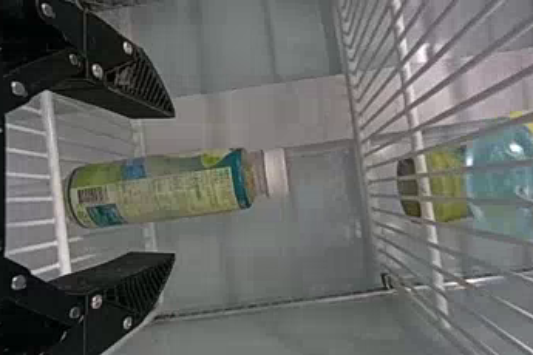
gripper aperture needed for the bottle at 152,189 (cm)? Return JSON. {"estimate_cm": 5.1}
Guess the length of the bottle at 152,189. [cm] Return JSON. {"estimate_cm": 16.0}
